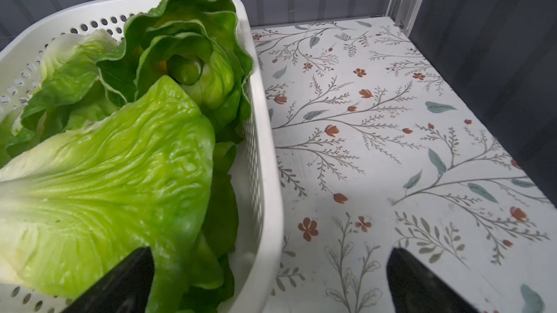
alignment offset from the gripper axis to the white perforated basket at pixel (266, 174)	0.004 metres left; 0.005 metres up
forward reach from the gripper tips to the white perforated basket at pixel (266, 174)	0.046 metres
